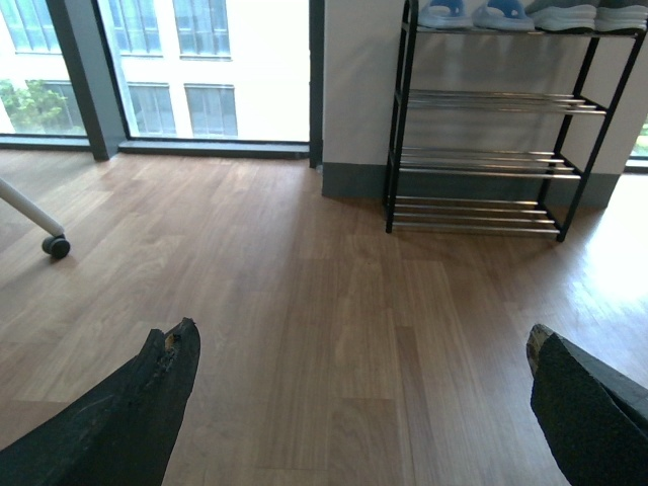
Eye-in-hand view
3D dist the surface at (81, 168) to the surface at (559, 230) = 161.4 centimetres
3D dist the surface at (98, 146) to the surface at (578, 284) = 170.9 centimetres
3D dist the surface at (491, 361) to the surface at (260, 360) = 41.6 centimetres
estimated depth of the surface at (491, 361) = 72.4 centimetres
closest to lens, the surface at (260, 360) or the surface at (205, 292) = The surface at (260, 360)
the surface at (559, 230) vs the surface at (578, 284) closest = The surface at (578, 284)
